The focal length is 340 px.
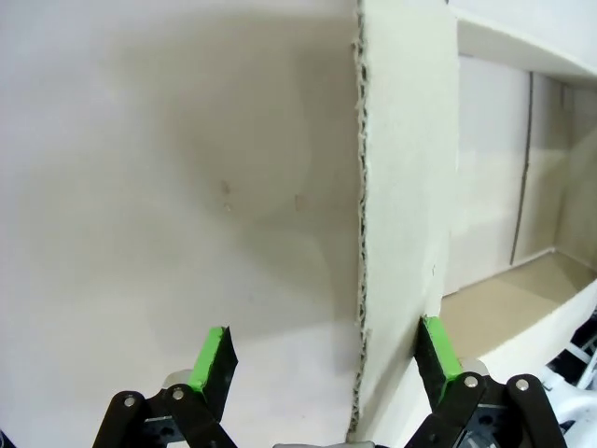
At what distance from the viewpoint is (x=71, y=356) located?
9.19 inches

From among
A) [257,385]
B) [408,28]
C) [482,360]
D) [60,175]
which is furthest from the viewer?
[257,385]

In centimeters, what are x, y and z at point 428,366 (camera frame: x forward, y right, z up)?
(11.4, 4.9, -5.2)

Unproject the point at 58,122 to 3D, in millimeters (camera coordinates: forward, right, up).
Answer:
(177, -160, 71)

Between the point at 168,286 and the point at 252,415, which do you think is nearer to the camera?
the point at 168,286

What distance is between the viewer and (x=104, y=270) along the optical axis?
22.2 cm

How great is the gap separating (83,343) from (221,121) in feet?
0.698

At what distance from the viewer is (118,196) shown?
20.9 centimetres

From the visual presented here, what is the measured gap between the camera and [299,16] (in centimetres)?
20.5

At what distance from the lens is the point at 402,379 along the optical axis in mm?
135

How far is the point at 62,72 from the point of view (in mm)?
167

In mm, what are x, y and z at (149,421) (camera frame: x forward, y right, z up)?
(86, -46, -59)

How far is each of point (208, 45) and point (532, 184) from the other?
1.225ft

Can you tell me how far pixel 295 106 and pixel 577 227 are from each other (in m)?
0.425

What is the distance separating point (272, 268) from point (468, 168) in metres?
0.206

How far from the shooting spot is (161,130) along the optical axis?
0.670 ft

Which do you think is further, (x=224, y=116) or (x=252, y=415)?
(x=252, y=415)

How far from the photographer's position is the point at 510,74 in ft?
0.906

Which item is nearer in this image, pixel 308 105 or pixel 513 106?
pixel 308 105

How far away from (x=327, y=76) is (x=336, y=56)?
0.017 m

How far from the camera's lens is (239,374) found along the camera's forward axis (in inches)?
11.53

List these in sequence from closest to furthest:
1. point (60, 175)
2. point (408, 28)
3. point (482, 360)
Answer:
point (408, 28), point (60, 175), point (482, 360)

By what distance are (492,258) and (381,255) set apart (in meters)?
0.319
